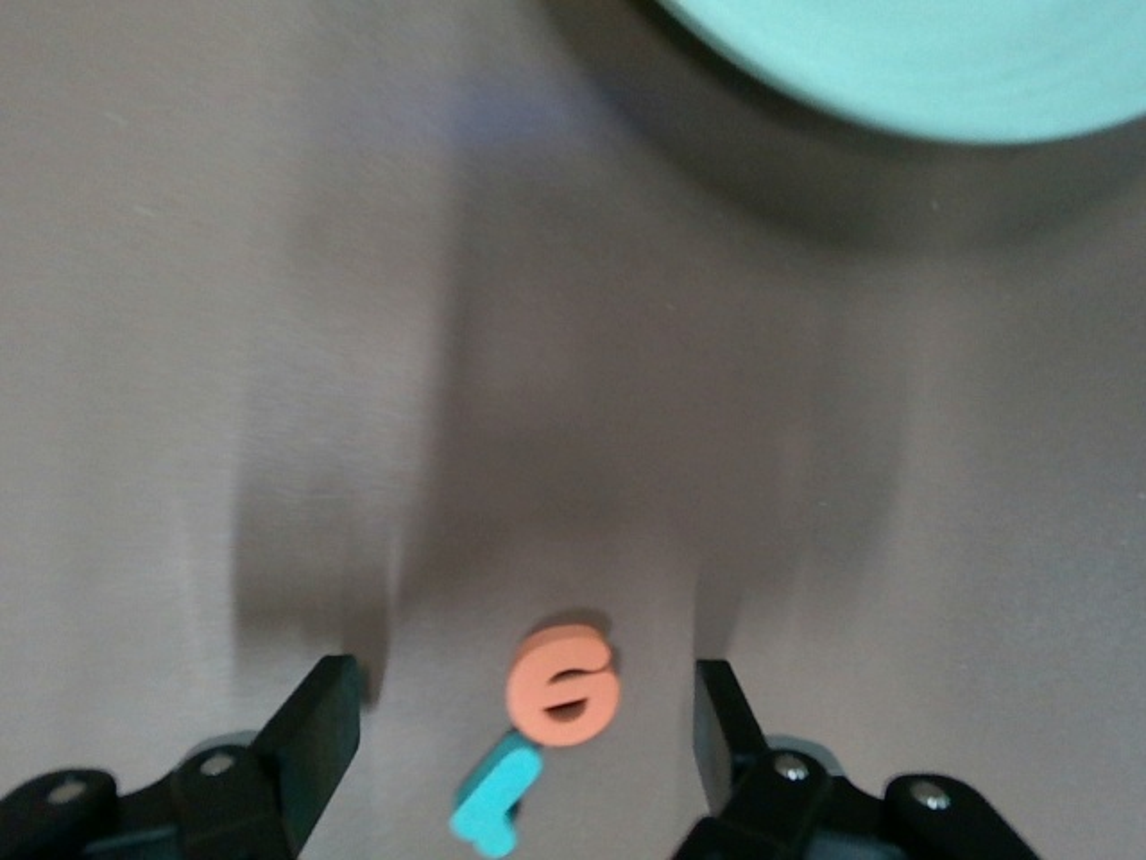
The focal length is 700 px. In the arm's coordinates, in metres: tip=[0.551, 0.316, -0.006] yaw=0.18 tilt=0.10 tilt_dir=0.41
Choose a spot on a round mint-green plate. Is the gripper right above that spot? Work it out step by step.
Round mint-green plate: at (940, 70)
Spot straight below the gripper: (531, 685)
Offset right in the picture ≈ 0.088 m
Offset up in the picture ≈ 0.135 m
Picture right, in the arm's axes = (cos(yaw), sin(yaw)) = (cos(0.18), sin(0.18)) = (0.984, 0.179)
Picture up, in the arm's axes = (-sin(yaw), cos(yaw)) = (-0.179, 0.984)
Move = offset right * picture right + offset up * picture up = 0.088 * (0.984, 0.179) + 0.135 * (-0.179, 0.984) = (0.062, 0.149) m
Target = tip + move = (0.551, 0.316) + (0.062, 0.149) = (0.613, 0.465) m
Length of the move = sqrt(0.062^2 + 0.149^2) = 0.161 m
Lined up (within 0.02 m)? 0.161 >= 0.02, so no
